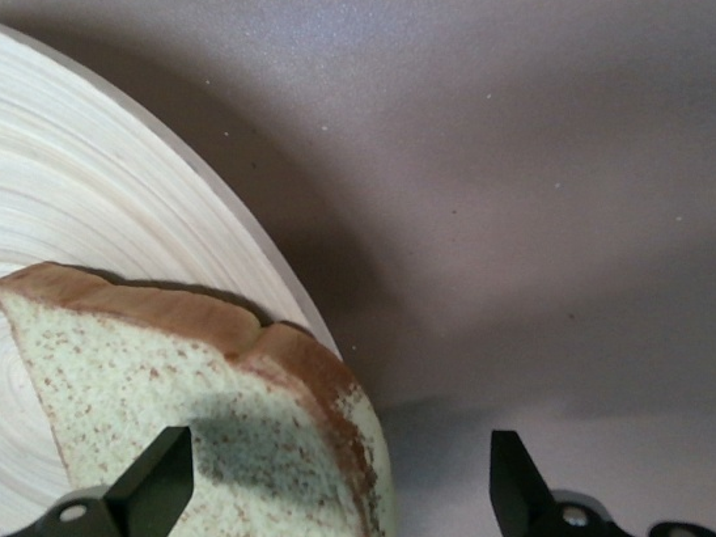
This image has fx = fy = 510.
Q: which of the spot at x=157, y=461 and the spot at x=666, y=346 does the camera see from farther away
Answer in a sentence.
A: I think the spot at x=666, y=346.
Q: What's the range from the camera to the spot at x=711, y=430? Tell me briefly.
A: 16.2 cm.
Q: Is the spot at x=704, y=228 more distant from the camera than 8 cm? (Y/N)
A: Y
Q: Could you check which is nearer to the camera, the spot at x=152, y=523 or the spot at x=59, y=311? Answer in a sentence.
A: It looks like the spot at x=152, y=523 is nearer.
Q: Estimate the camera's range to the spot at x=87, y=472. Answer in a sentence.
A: It's about 19.9 cm away.
